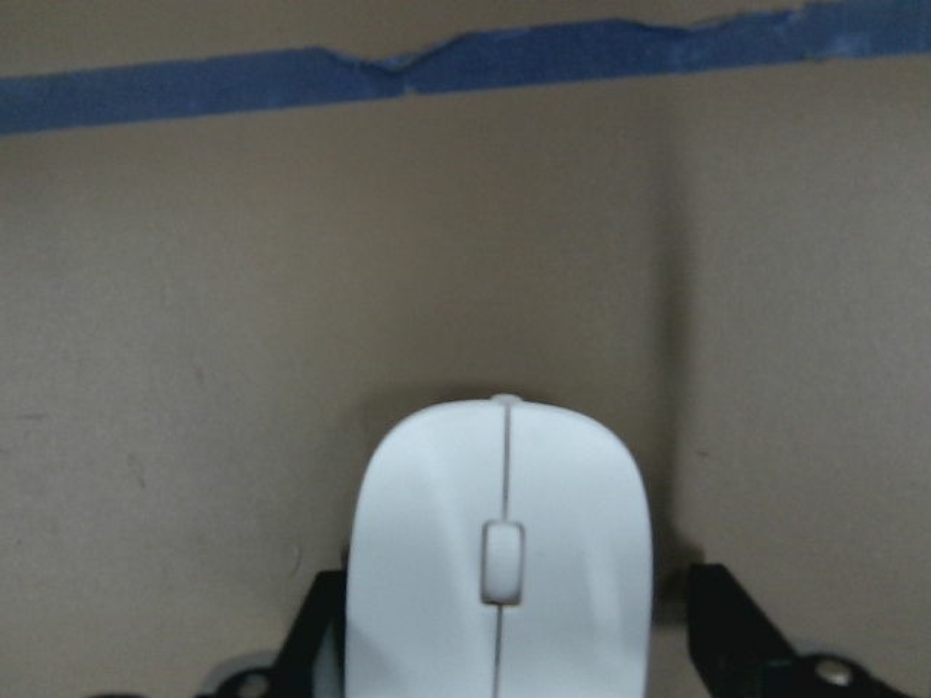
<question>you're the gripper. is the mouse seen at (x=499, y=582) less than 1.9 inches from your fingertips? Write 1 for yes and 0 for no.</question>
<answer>1</answer>
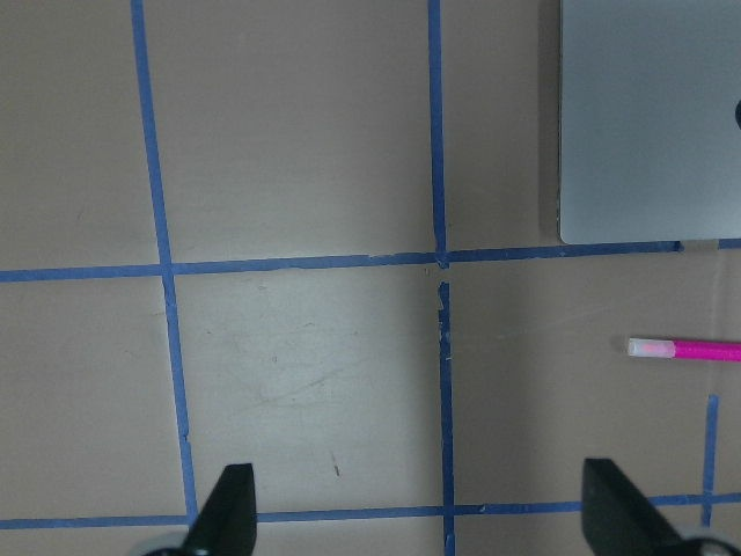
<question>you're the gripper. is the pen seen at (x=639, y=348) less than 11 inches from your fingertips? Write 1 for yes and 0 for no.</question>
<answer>0</answer>
